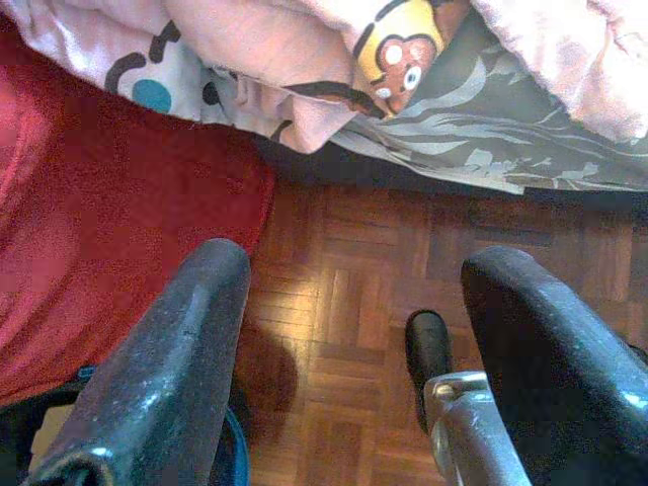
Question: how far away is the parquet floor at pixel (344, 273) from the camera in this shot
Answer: About 27.3 inches.

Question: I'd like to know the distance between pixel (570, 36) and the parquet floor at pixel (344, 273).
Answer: About 19.3 inches.

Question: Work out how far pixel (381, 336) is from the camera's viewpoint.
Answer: About 26.7 inches.

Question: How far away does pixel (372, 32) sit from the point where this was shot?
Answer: About 8.9 inches.

